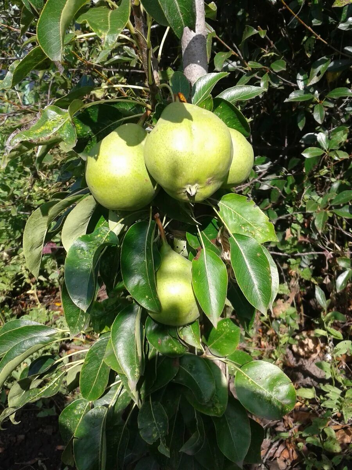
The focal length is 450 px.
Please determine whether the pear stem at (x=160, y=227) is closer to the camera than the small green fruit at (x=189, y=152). no
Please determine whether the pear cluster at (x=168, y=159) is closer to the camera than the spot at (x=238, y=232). yes
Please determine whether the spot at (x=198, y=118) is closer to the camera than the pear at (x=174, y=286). yes
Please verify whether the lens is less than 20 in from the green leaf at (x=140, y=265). yes
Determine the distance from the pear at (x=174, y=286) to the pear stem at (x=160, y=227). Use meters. Estimated: 0.063 m.
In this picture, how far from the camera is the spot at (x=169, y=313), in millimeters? The spot at (x=169, y=313) sits about 438 mm away.
